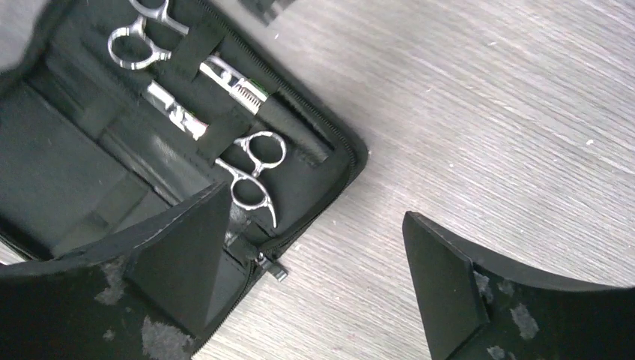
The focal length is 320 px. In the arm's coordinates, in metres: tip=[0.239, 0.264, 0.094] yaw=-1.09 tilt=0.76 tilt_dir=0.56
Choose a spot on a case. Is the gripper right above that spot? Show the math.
Case: at (104, 169)
Going straight down, the gripper lands at: (322, 192)
Gap right in the image ≈ -0.153 m
Gap up in the image ≈ 0.016 m
Image right, in the arm's axes = (cos(yaw), sin(yaw)) = (cos(-1.09), sin(-1.09)) = (0.462, -0.887)
Image up, in the arm's axes = (-sin(yaw), cos(yaw)) = (0.887, 0.462)
Move = gap right × image right + gap up × image up = -0.153 × (0.462, -0.887) + 0.016 × (0.887, 0.462) = (-0.056, 0.143) m
Target = tip + move = (0.239, 0.264) + (-0.056, 0.143) = (0.183, 0.407) m
Distance to move = √((-0.056)² + 0.143²) = 0.154 m
Lined up (within 0.02 m)? 0.154 ≥ 0.02, so no
